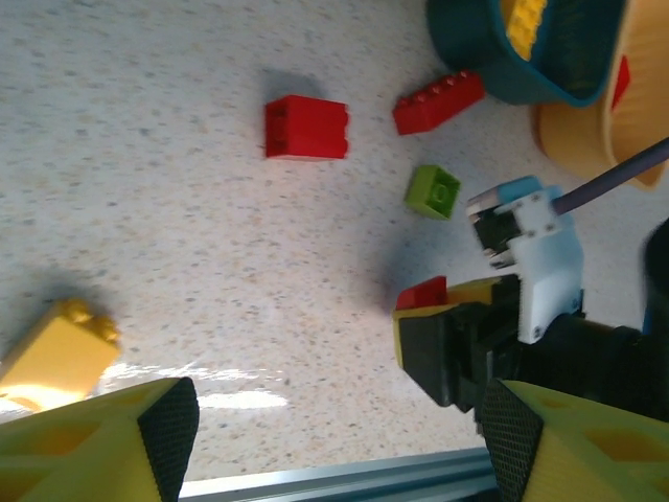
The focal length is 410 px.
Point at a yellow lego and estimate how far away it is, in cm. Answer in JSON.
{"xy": [56, 365], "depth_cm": 17.1}
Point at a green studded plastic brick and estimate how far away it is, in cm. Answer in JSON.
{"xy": [433, 190], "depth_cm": 29.8}
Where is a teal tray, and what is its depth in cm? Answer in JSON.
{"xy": [568, 68], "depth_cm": 34.6}
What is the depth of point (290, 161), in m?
0.25
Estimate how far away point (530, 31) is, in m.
0.33
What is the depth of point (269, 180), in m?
0.25
